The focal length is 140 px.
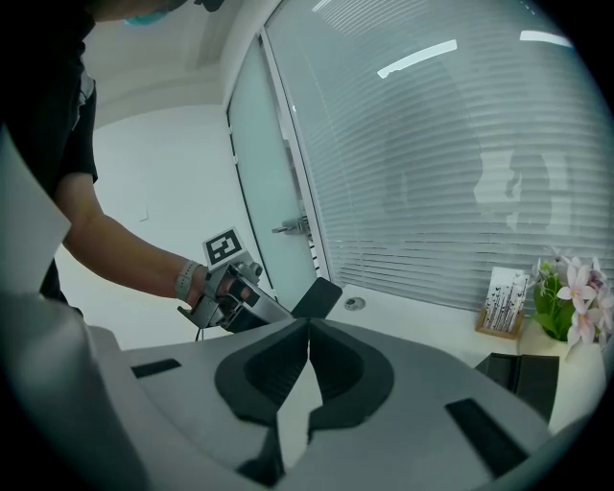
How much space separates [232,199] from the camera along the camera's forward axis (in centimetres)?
127.5

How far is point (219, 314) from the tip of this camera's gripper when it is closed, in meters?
0.15

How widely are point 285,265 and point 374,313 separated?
0.70 meters

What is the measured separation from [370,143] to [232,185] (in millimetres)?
1330

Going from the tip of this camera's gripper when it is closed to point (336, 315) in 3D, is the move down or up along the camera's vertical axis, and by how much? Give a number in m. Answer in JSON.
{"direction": "down", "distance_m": 0.151}

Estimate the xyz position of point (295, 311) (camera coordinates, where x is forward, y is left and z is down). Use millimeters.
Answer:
(199, 18, 95)

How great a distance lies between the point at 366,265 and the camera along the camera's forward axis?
48.2 cm

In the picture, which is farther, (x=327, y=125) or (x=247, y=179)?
(x=247, y=179)

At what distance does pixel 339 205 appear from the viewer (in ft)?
1.62

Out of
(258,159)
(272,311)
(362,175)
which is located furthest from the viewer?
(258,159)

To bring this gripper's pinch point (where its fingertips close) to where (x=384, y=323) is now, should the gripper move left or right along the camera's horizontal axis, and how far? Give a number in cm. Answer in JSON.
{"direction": "right", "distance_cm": 19.6}

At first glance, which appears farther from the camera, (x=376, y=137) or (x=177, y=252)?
(x=177, y=252)

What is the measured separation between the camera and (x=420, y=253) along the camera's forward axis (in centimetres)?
33.0

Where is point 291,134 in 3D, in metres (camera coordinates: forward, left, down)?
(0.516, 0.072, -0.462)

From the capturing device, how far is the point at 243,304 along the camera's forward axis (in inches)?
7.05

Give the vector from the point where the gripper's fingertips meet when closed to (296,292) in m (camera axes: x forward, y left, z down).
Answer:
(0.859, 0.072, 0.263)

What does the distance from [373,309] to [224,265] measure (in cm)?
38.6

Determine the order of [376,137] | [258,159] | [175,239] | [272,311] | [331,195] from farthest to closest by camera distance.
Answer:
1. [175,239]
2. [258,159]
3. [331,195]
4. [376,137]
5. [272,311]

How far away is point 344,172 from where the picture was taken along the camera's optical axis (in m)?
0.43

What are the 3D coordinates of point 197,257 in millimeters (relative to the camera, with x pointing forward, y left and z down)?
(1147, 1025, 108)

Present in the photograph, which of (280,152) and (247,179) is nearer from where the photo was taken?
(280,152)

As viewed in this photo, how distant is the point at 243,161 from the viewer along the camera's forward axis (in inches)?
41.74

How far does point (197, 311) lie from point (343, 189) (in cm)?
49.0

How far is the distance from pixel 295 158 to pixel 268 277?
1236 millimetres

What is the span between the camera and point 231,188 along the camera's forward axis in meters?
1.26

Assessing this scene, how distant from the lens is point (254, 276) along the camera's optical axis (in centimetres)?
24.7

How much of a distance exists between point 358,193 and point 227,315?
449mm
